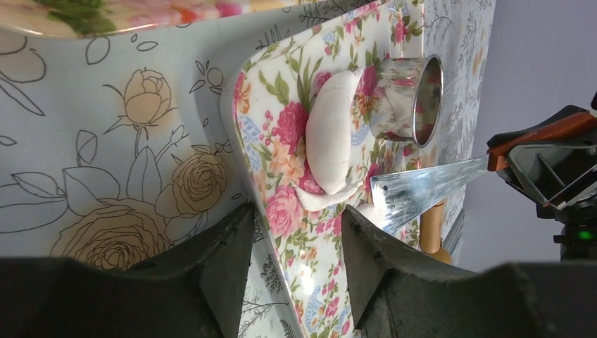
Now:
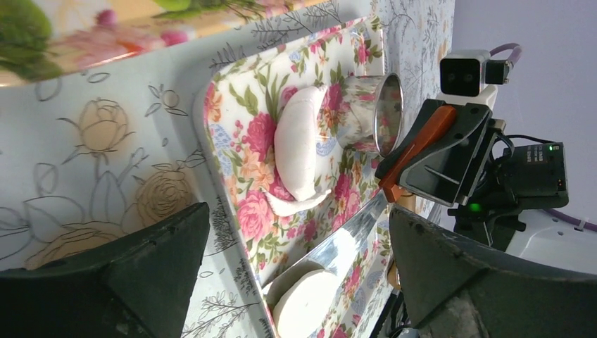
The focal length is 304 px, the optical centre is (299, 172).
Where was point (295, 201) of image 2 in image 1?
[325, 194]
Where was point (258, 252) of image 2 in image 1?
[286, 249]
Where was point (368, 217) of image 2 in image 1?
hidden
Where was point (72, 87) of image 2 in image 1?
[120, 53]
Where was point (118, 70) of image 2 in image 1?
[167, 40]
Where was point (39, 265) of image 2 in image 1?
[73, 238]
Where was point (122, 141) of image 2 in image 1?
[164, 116]
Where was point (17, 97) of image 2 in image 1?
[67, 57]
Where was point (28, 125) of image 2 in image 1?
[74, 88]
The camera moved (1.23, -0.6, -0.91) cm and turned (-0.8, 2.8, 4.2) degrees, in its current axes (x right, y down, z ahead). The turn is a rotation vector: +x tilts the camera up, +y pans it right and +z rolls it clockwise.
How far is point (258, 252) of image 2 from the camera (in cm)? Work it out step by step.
In image 1: (286, 249)
Lens distortion: small
Without the rotation = (286, 249) rotated by (0.8, -2.8, -4.2) degrees = (277, 246)
Shift in x = 277 − 258 = 19 px
Pixels from centre = 277 − 299 = -22 px
Depth = (focal length × move right − pixels from centre × move ahead) ÷ shift = (304 × 1.23 − (-22) × (-0.91)) ÷ 19 = (373.92 − 20.02) ÷ 19 = 353.9 ÷ 19 = 18.6 cm
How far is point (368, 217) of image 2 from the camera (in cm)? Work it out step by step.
In image 1: hidden, so can't triangulate
Depth by eye ≈ 34.2 cm
